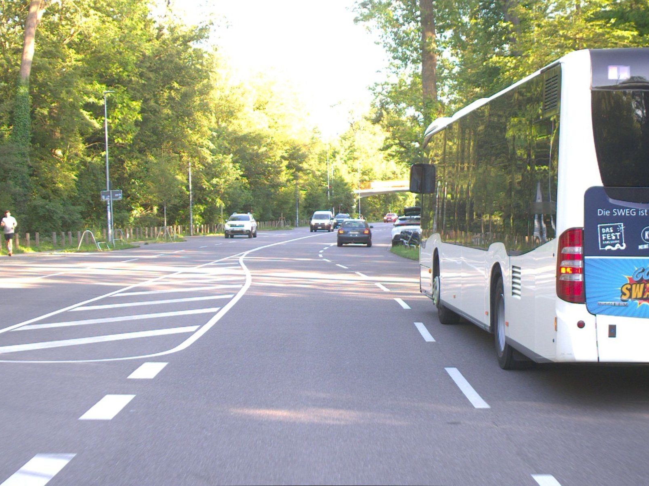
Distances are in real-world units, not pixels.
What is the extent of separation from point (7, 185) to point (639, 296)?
199ft

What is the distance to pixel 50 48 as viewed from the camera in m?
79.1

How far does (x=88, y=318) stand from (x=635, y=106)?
13.4 metres

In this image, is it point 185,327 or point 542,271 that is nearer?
point 542,271

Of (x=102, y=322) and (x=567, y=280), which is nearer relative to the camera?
(x=567, y=280)

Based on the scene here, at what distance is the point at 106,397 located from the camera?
486 inches

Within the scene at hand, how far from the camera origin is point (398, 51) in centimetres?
5232

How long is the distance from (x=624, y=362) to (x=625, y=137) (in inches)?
63.7

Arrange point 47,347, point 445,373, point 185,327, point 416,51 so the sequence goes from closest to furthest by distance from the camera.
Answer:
point 445,373 < point 47,347 < point 185,327 < point 416,51

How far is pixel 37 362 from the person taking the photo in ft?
49.8

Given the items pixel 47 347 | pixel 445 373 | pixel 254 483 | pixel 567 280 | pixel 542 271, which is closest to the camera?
pixel 254 483

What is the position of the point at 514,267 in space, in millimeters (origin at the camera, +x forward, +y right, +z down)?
(13906, 1900, 244)

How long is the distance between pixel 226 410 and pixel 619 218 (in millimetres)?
3656

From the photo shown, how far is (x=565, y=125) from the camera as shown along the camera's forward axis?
11212 millimetres

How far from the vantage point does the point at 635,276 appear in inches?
397

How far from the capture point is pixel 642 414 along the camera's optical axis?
11.4 meters

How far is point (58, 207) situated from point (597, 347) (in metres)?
68.6

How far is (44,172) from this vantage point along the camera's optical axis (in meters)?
76.7

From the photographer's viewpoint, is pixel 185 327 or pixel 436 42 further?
pixel 436 42

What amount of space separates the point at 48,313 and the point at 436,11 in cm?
3158

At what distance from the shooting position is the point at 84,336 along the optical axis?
61.1 feet

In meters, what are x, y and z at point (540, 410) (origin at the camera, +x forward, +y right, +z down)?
(11.81, 1.83, 1.42)

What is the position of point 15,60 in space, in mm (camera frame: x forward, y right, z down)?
(77463, -17223, -10115)
